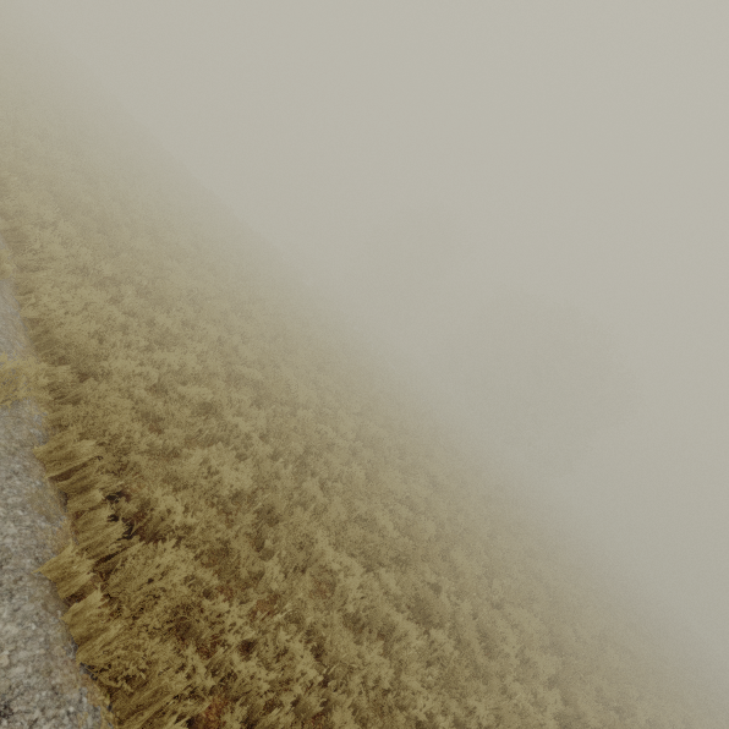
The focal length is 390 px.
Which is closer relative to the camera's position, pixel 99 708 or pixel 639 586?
pixel 99 708

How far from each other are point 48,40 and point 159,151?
14.9 metres

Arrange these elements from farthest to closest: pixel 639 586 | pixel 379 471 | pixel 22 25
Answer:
pixel 639 586
pixel 22 25
pixel 379 471

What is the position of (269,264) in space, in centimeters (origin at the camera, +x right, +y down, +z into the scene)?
(-613, -646, 2512)

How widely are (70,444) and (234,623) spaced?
9.20 ft

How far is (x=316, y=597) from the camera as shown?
5.93m

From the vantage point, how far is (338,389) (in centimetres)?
1484

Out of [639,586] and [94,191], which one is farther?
[639,586]

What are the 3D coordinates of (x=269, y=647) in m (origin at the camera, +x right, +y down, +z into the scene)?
(-1.09, 3.25, 4.55)

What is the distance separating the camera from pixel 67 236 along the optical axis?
8.26m

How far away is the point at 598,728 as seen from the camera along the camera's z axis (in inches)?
349

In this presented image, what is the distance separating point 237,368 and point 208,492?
4.11 m

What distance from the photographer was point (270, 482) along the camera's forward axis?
7196 mm

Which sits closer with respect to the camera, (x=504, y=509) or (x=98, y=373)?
(x=98, y=373)

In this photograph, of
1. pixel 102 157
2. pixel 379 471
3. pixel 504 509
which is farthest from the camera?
pixel 504 509

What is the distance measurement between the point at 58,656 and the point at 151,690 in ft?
2.62

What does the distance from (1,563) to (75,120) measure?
1951 cm

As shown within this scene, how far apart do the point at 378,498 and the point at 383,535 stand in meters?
1.04

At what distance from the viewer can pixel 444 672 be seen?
622 centimetres

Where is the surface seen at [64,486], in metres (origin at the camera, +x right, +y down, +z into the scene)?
(-3.19, 1.29, 4.14)

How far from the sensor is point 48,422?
4.68m

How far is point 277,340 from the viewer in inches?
553
